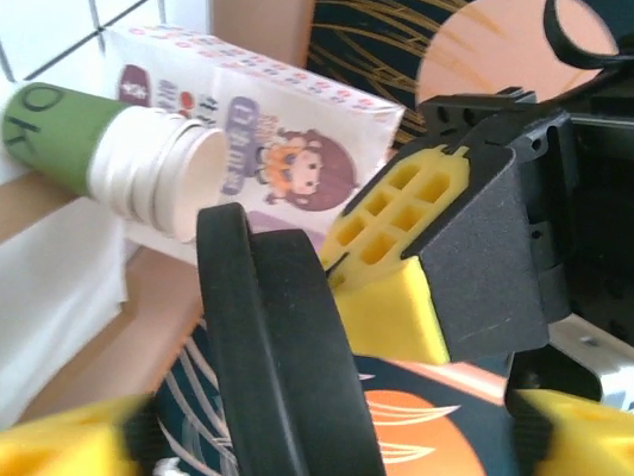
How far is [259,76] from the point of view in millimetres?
414

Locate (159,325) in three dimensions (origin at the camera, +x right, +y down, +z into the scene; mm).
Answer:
(-204, 114, 613)

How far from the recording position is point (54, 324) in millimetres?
435

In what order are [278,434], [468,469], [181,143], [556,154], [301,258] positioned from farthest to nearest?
[468,469], [181,143], [556,154], [301,258], [278,434]

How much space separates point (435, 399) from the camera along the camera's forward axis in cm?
61.7

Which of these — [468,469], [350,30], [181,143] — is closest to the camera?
[181,143]

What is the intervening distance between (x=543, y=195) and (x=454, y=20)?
536mm

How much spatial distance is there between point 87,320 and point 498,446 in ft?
1.71

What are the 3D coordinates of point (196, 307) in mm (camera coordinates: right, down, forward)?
(-164, 95, 642)

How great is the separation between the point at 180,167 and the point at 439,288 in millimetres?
236

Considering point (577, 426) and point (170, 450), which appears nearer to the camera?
point (577, 426)

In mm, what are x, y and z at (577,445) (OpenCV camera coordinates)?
(40, 32, 70)

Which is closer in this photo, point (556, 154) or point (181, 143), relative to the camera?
point (556, 154)

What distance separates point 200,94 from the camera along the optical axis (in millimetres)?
421

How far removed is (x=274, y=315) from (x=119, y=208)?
0.941ft

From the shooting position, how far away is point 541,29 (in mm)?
560

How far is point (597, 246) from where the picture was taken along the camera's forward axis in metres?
0.13

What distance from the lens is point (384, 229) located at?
0.13 metres

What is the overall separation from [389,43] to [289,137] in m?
0.30

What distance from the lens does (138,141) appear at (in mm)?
318

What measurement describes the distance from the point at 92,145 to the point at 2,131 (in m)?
0.08

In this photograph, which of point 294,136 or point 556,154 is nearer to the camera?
point 556,154

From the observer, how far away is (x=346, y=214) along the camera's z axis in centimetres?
15.2
